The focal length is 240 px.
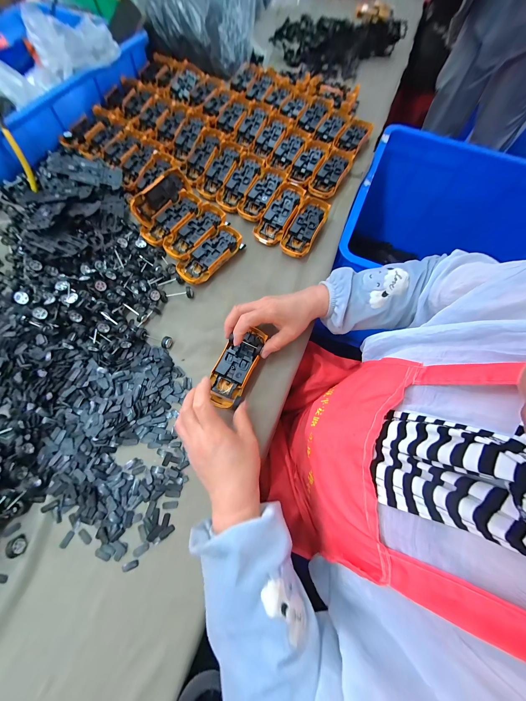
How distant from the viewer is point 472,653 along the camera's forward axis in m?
0.146

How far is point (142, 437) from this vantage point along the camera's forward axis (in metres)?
0.342

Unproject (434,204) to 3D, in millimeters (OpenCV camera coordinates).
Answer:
(535, -454, 742)

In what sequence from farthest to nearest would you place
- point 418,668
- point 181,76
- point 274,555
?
point 181,76 > point 274,555 > point 418,668

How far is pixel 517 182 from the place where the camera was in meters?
0.638

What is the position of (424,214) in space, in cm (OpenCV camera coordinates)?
(52.4, -44.2, 77.2)

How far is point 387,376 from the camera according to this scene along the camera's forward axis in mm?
272

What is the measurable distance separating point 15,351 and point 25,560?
28.1cm

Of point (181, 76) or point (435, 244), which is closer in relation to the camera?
point (181, 76)

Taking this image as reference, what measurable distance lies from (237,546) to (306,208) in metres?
0.531

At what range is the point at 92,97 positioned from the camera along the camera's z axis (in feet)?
1.750

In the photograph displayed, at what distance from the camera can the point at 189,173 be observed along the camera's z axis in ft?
1.685

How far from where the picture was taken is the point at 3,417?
13.24 inches

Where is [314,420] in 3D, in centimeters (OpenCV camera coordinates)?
(7.6, 10.2, 34.9)

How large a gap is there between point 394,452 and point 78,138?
2.669 feet

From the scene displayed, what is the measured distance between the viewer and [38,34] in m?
0.463

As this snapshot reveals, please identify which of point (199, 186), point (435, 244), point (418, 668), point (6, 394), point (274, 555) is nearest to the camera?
point (418, 668)

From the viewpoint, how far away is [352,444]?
0.239 metres

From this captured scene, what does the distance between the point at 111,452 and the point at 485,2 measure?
144.4 centimetres

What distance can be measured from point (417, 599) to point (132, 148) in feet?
2.579

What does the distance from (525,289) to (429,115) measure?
1.144 meters

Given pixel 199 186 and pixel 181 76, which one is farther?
pixel 181 76

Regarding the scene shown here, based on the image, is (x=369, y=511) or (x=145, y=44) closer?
(x=369, y=511)
